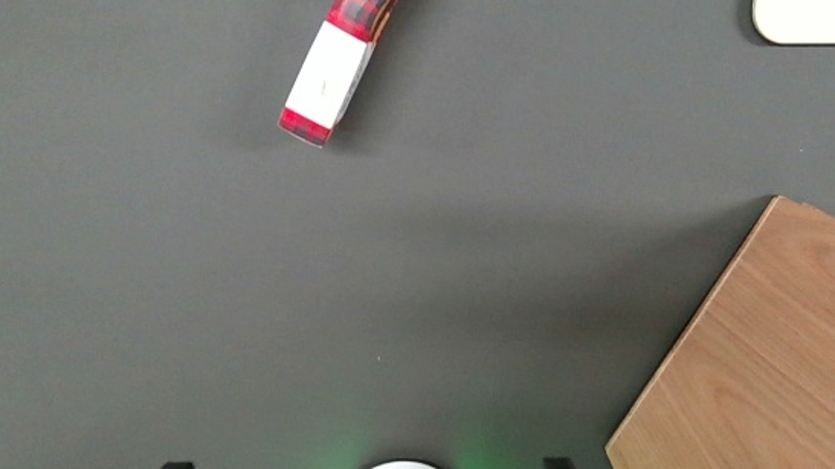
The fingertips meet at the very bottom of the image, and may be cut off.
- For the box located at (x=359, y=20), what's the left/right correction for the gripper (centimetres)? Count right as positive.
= -2.4
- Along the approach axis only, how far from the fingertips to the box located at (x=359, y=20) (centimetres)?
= 32.6
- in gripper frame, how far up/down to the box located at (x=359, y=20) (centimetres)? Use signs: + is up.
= 19.5
